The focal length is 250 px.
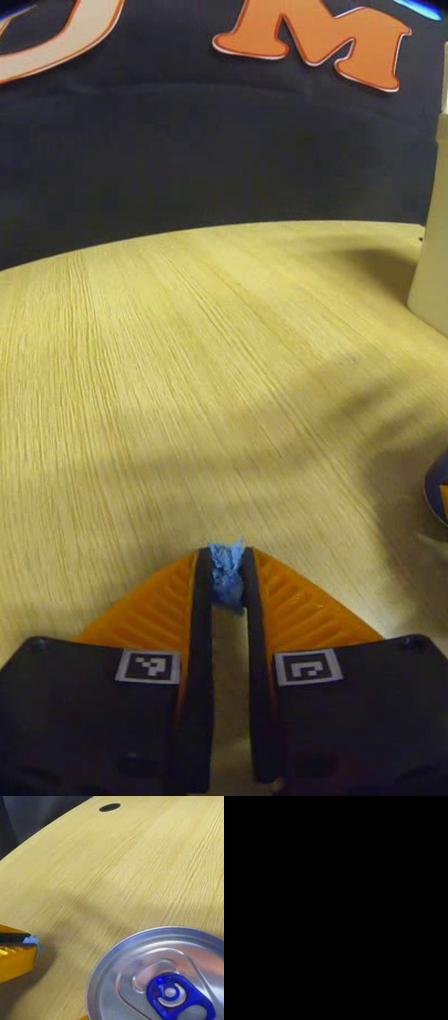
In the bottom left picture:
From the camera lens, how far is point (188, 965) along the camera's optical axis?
9.6 centimetres

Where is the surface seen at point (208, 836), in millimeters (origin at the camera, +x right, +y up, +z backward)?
(145, 126, -335)

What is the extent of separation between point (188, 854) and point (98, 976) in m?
0.267

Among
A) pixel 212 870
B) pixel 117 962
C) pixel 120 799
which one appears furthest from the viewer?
pixel 120 799

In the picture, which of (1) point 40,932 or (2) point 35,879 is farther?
(2) point 35,879

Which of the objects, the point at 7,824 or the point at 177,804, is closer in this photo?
the point at 177,804

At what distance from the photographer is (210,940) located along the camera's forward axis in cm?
9.9

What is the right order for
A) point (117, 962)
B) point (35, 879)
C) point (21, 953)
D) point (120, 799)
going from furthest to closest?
point (120, 799) > point (35, 879) > point (21, 953) > point (117, 962)

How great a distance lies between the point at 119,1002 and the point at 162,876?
0.227 meters

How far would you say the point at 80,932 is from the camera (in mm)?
261

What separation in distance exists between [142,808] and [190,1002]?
497 millimetres

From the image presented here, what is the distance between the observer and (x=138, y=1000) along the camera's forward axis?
0.094m

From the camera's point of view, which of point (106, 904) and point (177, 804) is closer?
point (106, 904)

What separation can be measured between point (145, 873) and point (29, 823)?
24.20 inches

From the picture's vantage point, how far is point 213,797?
1.492ft

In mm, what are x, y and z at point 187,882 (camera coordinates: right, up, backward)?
(88, 34, -272)

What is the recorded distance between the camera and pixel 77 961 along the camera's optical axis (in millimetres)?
235

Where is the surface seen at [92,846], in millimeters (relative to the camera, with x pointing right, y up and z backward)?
(-38, 118, -403)

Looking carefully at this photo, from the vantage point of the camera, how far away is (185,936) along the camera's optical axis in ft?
0.337

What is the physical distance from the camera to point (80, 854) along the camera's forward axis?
0.393m

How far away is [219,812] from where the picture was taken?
0.394 m

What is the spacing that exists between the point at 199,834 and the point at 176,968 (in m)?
0.317

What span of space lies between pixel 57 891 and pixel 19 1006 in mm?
181
